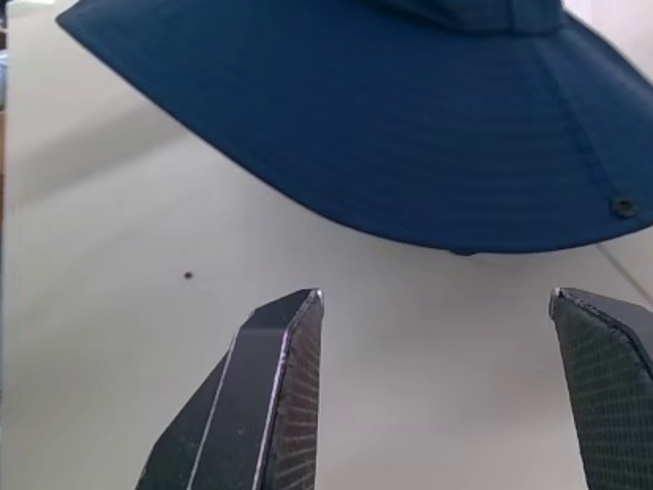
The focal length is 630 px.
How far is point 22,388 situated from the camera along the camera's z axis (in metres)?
0.369

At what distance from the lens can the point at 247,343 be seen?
0.251 ft

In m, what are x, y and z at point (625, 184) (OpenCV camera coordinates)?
(0.117, -0.024, 0.242)

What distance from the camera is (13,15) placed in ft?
2.490

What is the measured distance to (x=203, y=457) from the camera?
0.205 feet

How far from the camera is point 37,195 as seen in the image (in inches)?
18.69

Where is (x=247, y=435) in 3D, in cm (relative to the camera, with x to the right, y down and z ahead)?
(-0.8, 2.0, 6.4)

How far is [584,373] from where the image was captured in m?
0.087

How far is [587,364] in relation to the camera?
8.5 cm

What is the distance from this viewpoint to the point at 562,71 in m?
0.266

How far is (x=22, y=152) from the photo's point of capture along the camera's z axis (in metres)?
0.519

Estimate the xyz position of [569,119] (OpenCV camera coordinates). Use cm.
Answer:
(9.9, -5.1, 25.2)
